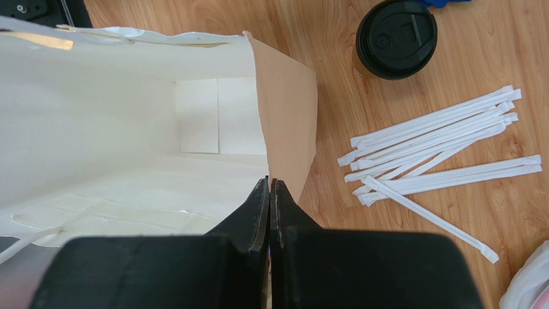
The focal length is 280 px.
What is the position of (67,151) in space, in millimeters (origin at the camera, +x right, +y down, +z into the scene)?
(-209, -3, 277)

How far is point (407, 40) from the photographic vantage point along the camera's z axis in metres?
0.308

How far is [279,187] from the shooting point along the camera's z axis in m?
0.130

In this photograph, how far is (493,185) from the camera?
42.4 cm

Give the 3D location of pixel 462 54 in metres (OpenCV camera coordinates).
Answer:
(0.273, -0.145, 0.405)

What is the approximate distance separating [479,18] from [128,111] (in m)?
0.496

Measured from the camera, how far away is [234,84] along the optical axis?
1.336 ft

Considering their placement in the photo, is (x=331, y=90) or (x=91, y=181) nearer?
(x=91, y=181)

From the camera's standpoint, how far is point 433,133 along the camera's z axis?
1.360 ft

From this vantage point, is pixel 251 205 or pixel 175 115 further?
pixel 175 115

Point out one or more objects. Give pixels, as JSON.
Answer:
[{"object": "open kraft paper bag", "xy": [282, 109]}]

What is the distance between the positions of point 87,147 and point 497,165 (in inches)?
21.66

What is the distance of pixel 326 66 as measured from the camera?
1.353 feet

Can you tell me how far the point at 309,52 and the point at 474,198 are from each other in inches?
13.17

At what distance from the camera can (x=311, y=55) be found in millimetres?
411

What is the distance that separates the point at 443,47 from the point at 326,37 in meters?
0.170

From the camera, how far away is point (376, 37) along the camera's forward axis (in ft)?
1.014

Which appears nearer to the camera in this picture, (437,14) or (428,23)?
(428,23)
